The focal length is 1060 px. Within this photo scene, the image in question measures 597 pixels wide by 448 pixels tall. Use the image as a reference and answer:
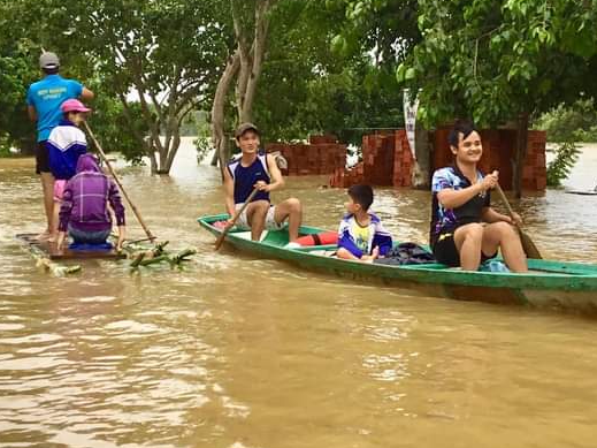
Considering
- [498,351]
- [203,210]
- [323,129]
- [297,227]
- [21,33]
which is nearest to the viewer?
[498,351]

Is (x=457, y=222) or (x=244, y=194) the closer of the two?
(x=457, y=222)

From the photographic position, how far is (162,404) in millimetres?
5624

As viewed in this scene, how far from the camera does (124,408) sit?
18.2ft

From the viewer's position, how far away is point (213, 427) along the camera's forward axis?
5213 mm

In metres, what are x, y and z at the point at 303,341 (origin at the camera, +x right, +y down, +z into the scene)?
(0.03, 0.79, 7.28)

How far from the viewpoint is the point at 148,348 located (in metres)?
7.03

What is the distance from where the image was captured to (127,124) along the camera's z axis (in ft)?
125

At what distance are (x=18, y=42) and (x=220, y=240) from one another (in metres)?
23.5

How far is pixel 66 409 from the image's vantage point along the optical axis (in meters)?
5.52

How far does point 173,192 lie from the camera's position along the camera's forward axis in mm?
25772

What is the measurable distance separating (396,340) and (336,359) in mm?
765

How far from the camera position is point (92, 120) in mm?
44946

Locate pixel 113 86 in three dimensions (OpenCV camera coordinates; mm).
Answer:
(-6064, -4472, 34421)

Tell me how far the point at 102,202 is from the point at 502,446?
22.0 ft

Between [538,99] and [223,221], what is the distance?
910 centimetres

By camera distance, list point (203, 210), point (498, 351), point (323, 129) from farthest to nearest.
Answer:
point (323, 129)
point (203, 210)
point (498, 351)

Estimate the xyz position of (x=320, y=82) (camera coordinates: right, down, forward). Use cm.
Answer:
(73, -476, 3555)

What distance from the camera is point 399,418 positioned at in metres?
5.40

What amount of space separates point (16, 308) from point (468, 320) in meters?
3.56

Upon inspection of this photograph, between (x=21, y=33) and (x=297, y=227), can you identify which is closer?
(x=297, y=227)

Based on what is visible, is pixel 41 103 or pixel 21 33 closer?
pixel 41 103

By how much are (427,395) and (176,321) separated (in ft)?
8.70
